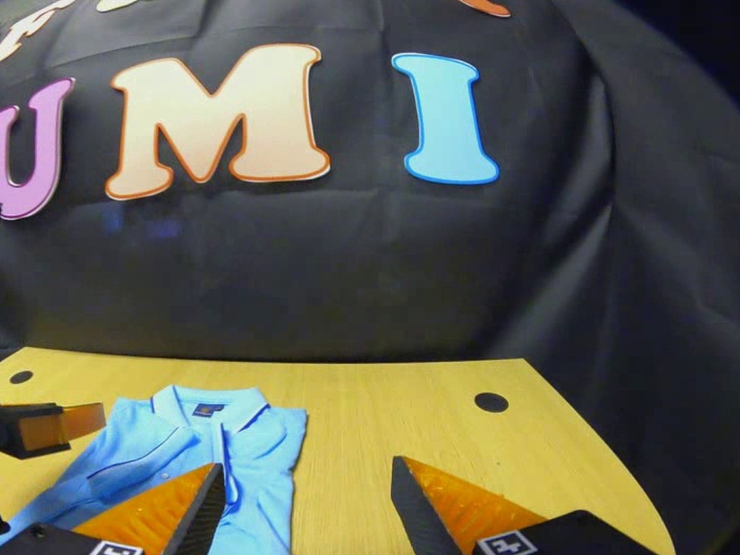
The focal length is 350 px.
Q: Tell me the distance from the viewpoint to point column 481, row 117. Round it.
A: The camera is 0.51 m from point column 481, row 117.
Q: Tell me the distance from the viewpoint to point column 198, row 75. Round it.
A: The camera is 0.41 m from point column 198, row 75.
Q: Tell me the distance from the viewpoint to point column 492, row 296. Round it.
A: The camera is 0.59 m from point column 492, row 296.
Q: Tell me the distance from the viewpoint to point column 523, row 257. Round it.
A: The camera is 0.59 m from point column 523, row 257.
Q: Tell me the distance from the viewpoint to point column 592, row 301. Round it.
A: The camera is 0.66 m from point column 592, row 301.
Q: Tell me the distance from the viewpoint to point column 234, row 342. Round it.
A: The camera is 0.53 m from point column 234, row 342.
